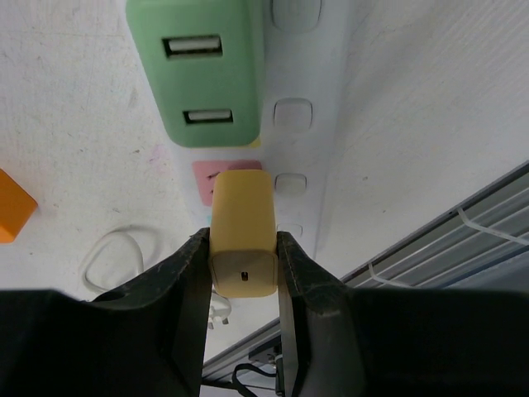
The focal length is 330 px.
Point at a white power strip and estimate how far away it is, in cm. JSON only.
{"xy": [306, 83], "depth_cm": 12.4}
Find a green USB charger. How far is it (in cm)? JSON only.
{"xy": [198, 69], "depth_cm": 7.1}
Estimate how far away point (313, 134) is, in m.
0.142
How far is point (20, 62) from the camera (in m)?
0.153
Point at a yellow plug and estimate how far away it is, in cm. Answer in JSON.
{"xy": [241, 223], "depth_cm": 13.2}
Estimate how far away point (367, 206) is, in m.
0.222
